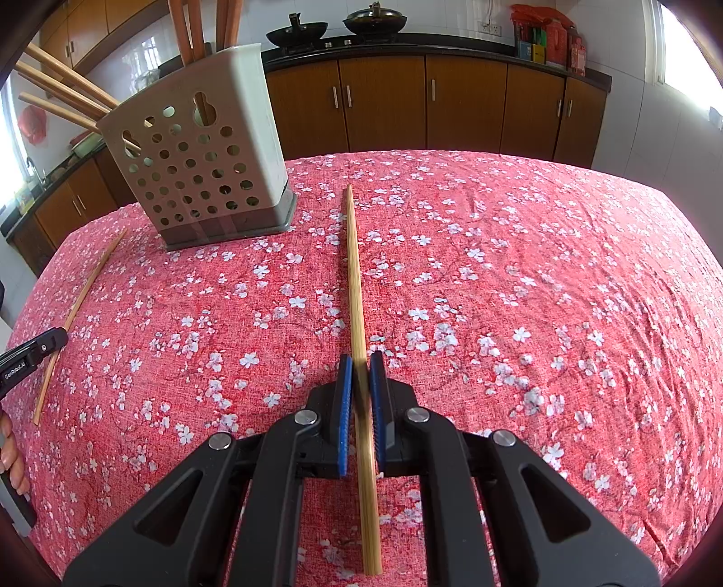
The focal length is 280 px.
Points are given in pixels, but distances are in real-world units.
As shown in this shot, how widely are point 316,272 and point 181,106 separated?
0.475 feet

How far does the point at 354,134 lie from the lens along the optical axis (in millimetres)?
1154

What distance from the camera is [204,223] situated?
19.5 cm

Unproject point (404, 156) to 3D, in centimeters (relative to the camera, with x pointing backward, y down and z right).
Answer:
(-28.0, -15.2, 4.8)

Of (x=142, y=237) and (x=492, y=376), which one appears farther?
(x=142, y=237)

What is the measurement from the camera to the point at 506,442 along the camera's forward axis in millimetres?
59

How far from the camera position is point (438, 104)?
3.413 ft

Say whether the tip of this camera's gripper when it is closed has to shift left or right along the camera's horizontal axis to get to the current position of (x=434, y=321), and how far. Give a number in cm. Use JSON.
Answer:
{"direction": "right", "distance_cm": 3.7}

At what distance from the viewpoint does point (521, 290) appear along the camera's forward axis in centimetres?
15.1

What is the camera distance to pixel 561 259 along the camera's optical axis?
0.17m

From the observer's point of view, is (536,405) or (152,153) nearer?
(536,405)

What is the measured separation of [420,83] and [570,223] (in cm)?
116.1

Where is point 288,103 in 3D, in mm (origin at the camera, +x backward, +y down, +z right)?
(-1003, -849, -325)

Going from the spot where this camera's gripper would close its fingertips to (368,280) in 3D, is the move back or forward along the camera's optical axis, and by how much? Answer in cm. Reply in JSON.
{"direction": "forward", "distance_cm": 3.7}

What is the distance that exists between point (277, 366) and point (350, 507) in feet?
0.25

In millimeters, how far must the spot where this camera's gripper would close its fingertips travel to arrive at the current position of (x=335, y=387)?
39

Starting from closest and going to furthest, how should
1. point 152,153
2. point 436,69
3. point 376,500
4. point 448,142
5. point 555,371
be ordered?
1. point 376,500
2. point 555,371
3. point 152,153
4. point 436,69
5. point 448,142

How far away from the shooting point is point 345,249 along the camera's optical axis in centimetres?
18.6

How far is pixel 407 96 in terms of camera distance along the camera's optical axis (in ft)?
3.32

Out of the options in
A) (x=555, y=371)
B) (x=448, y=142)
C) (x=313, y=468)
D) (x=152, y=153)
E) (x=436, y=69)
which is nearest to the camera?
(x=313, y=468)

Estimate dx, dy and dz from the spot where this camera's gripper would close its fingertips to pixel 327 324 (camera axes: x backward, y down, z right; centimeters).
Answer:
(-1.9, -2.0, -1.9)

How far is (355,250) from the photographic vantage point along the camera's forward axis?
175 mm

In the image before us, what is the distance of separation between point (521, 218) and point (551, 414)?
0.16 metres

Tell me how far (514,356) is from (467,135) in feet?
4.57

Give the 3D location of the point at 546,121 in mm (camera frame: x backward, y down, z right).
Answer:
(-1030, -917, 988)

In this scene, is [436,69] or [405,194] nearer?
[405,194]

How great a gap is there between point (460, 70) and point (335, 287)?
131.7cm
